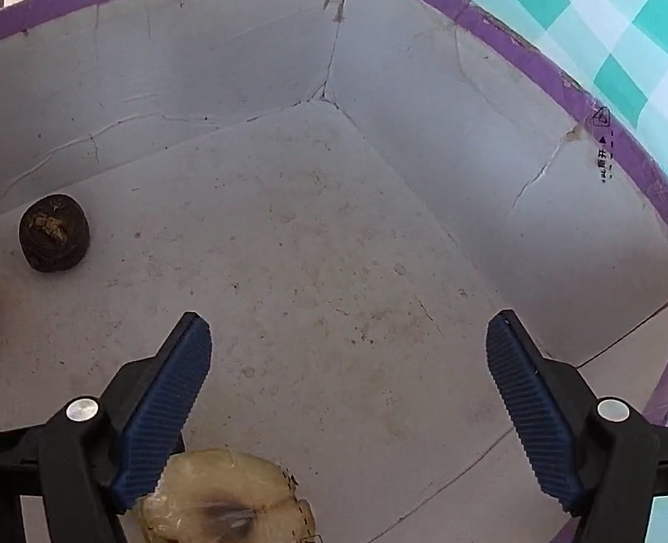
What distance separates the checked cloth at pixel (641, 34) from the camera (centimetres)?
Maybe 30.8 cm.
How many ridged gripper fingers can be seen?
Two fingers
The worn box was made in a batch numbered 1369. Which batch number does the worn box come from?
The box comes from batch 1369.
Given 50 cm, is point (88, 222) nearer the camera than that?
yes
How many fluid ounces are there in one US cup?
There are 8 US fluid ounces in one US cup.
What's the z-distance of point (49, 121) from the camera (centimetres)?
Approximately 19.4 cm.
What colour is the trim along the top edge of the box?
The trim is purple.
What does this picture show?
A robot gripper is held over a worn, creased white box containing a small dark round object and a pale yellowish lump, with a checked cloth outside it.
